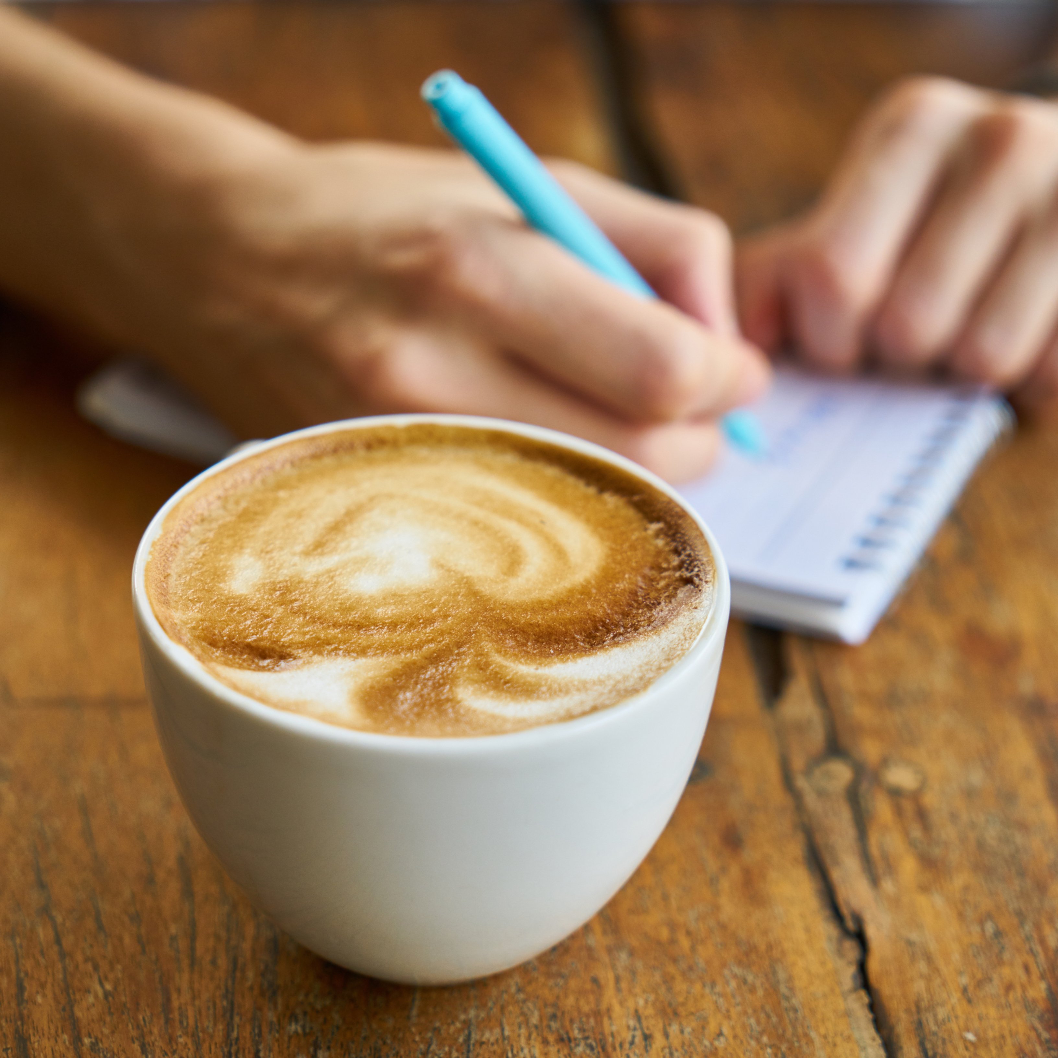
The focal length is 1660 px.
> How far back from the lens is the white ceramic cup @ [429, 800]?
A) 0.165 meters B) 0.237 meters
B
> Work out how far the point at [1017, 867] is from the camera's viewpoint.
A) 0.554 meters B) 0.297 meters
B
> camera to the point at [555, 530] distance pls
A) 0.199 meters B) 0.279 meters
B
